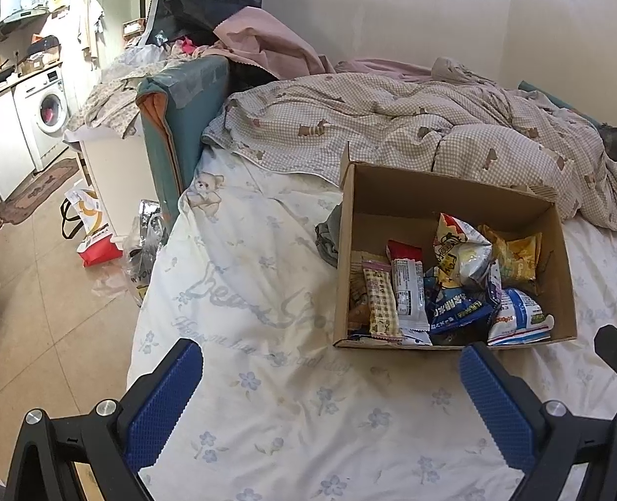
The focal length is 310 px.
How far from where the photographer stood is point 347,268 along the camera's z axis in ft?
0.88

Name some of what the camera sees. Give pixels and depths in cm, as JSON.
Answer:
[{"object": "open cardboard box", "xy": [567, 285], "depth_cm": 26.6}, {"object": "dark blue bag", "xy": [457, 307], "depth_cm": 29.0}]

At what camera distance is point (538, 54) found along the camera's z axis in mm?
1026

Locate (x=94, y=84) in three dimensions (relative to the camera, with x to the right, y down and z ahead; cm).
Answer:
(-65.9, -50.0, 65.0)

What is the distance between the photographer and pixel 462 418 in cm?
25.8

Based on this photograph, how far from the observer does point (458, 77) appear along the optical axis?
1082 mm

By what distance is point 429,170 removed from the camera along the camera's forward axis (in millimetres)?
570

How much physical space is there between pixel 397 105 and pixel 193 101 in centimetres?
46.7

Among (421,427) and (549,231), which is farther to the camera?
(549,231)

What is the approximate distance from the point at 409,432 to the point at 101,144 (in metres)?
0.95

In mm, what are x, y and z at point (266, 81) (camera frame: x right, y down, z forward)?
(-144, -543, 867)

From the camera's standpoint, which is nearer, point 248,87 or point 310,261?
point 310,261

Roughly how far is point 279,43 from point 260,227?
793mm

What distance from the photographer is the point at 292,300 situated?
0.38 meters

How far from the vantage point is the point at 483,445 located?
230mm

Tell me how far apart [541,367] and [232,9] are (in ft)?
3.88

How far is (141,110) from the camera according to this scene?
43.4 cm

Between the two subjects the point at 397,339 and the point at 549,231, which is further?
the point at 549,231
